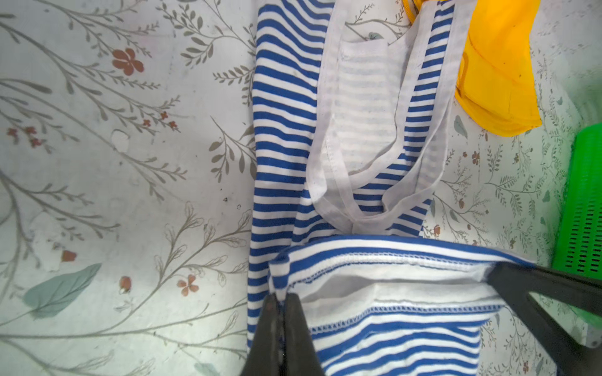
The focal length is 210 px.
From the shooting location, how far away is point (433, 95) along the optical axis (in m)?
0.19

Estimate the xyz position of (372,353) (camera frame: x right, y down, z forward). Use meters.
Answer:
(0.056, 0.098, 0.132)

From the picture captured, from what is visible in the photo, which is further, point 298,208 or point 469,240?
point 469,240

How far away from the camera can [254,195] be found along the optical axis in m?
0.14

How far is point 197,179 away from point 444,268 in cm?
15.7

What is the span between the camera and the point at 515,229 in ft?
0.98

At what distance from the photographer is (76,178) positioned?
0.11 m

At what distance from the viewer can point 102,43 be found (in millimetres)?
115

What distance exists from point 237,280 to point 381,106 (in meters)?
0.18

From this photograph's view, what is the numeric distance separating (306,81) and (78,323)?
191 mm

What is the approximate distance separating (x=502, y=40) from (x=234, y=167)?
33.2cm

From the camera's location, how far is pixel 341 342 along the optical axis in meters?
0.12

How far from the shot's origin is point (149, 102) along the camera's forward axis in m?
0.12

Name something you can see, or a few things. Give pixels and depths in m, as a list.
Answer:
- hem (374, 257): 0.116 m

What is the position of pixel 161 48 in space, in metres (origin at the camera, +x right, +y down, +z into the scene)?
(-0.073, -0.077, 0.126)

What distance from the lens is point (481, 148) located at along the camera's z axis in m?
0.26

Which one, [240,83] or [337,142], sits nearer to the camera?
[240,83]

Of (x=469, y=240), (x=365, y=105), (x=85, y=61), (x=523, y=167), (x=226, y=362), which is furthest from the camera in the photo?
(x=523, y=167)
